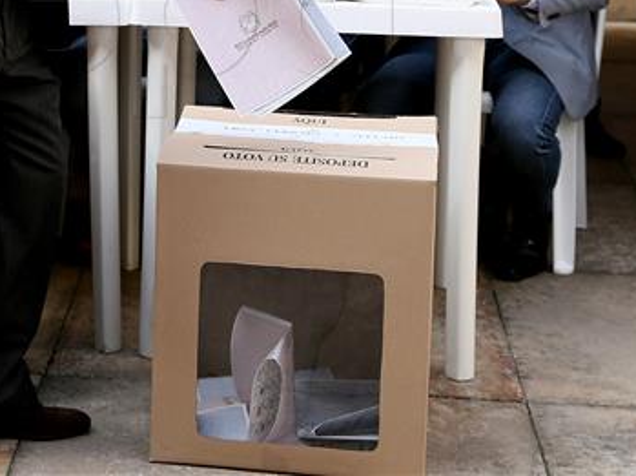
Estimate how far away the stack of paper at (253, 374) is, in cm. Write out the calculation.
Edge pixels: (246, 306), (246, 441)
True span ≈ 23.9 cm
Apparent span = 441 - 306 = 135 px
Focal length ≈ 1740 px
Distance from the camera = focal length · true span / apparent span = 1740 · 23.9 / 135 = 308.0 cm
